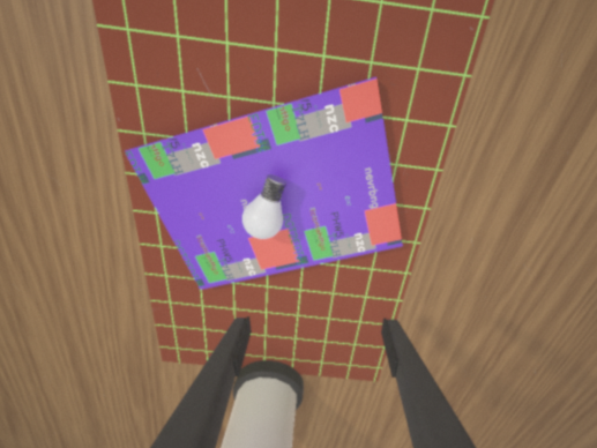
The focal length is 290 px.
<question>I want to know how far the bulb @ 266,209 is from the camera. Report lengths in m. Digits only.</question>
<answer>0.236</answer>
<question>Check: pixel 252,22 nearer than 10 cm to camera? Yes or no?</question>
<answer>no</answer>
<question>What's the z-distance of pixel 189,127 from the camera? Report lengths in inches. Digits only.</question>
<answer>10.2</answer>
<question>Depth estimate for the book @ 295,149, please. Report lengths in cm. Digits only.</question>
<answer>24.3</answer>
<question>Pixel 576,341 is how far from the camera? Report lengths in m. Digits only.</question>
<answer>0.308</answer>
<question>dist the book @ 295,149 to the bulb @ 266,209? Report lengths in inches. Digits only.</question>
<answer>2.1</answer>
